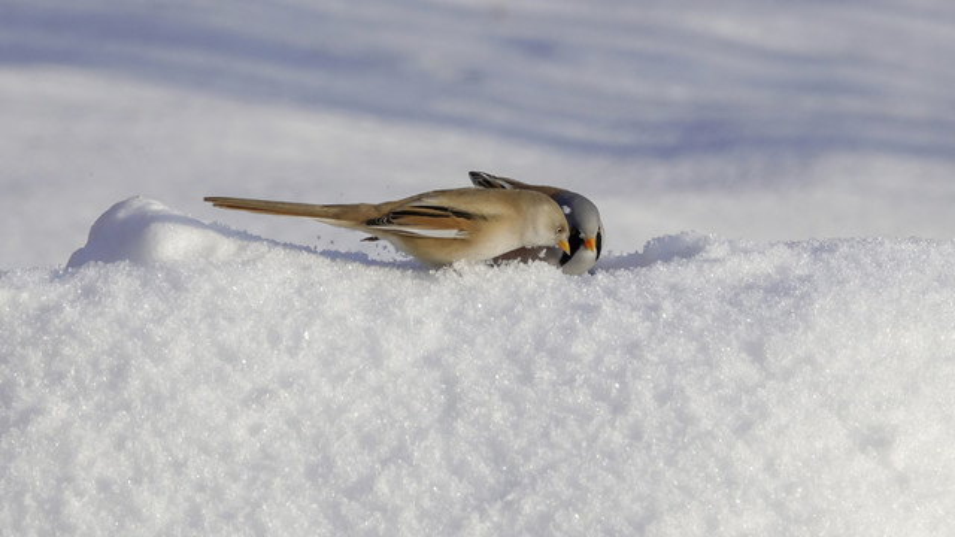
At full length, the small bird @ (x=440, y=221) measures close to 6.1 in.
